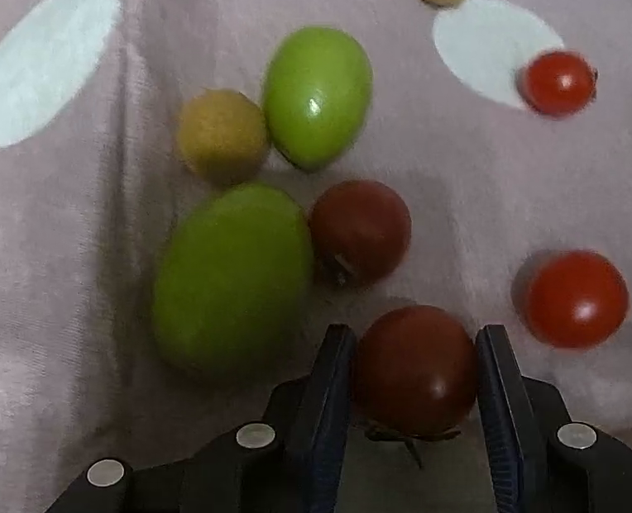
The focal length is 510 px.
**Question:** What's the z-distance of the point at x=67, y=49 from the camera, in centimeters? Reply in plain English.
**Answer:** The point at x=67, y=49 lies at roughly 13.8 centimeters from the camera.

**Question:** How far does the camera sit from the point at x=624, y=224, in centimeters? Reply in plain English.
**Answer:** From the lens, the point at x=624, y=224 is about 15.9 centimeters away.

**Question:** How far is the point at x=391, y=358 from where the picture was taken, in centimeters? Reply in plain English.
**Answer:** The point at x=391, y=358 lies at roughly 10.7 centimeters from the camera.

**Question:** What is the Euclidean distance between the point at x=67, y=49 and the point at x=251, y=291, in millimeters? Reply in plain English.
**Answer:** The distance separating the point at x=67, y=49 and the point at x=251, y=291 is roughly 101 millimeters.

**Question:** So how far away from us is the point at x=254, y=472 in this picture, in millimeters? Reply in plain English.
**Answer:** The range from the camera to the point at x=254, y=472 is 78 millimeters.

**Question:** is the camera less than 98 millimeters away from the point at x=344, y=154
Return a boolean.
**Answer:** False

